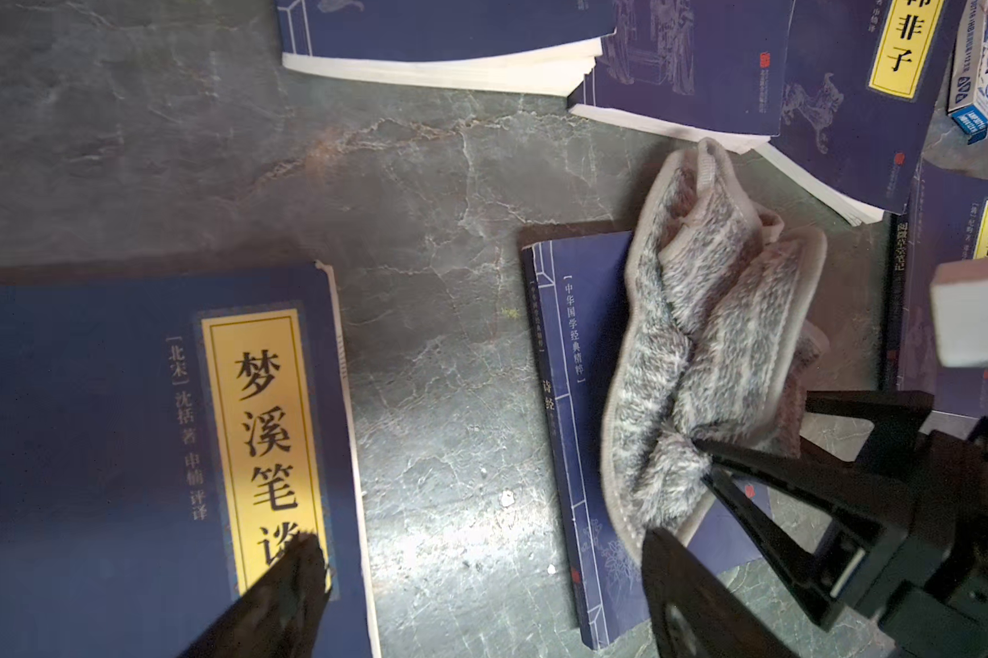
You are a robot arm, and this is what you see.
Along the direction of approach, how far does the cloth at pixel (705, 348) lie ahead of the tips in cm?
Around 11.0 cm forward.
Along the direction of approach, how far does the book at pixel (568, 408) lie ahead of the tips in cm?
Around 8.7 cm forward.
What lateral correction lines the TCP up with the book at pixel (568, 408) in cm?
From here, 4.1 cm right.
how much do we shift the wrist sideways to center the fingers on the cloth at pixel (705, 348)
Use cm.
Probably 11.4 cm right.
